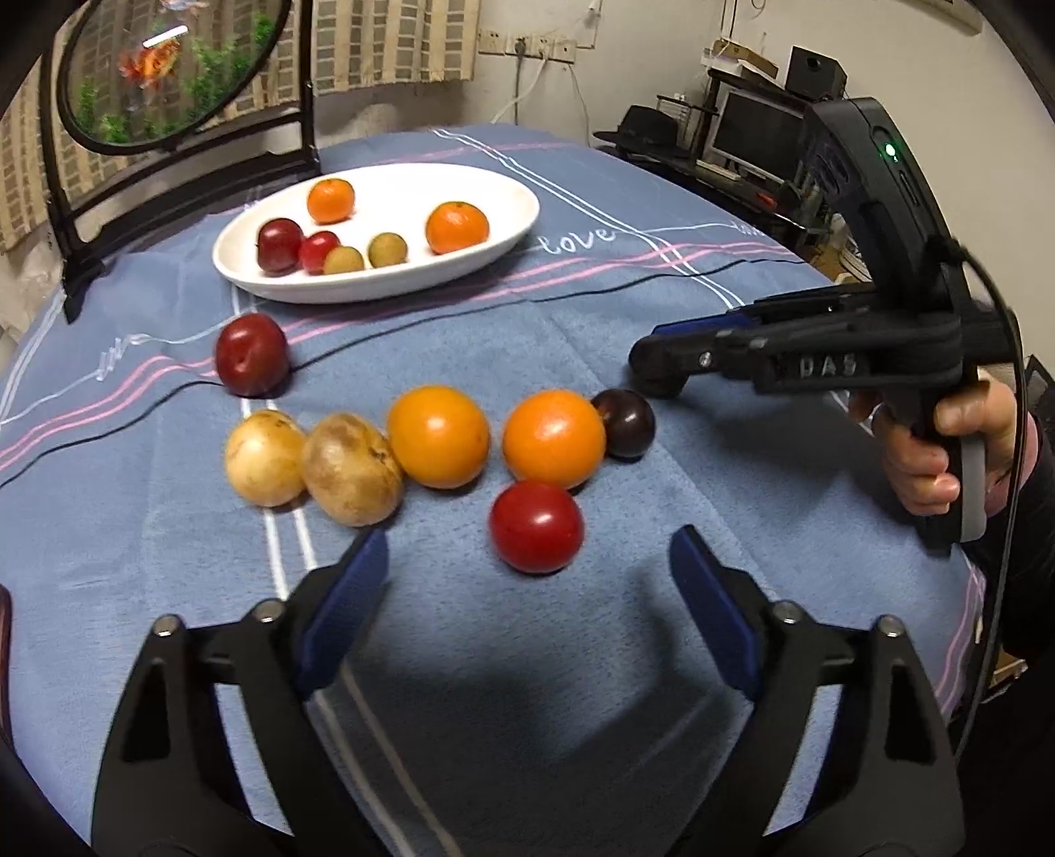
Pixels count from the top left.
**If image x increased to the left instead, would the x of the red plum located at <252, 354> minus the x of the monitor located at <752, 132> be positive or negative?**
positive

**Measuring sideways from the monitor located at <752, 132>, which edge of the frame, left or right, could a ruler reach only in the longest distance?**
left

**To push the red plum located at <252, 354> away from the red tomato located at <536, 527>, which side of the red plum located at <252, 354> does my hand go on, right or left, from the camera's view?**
right

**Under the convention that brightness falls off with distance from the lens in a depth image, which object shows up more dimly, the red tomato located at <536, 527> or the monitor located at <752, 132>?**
the monitor

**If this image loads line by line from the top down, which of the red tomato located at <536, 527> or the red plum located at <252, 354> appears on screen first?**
the red plum

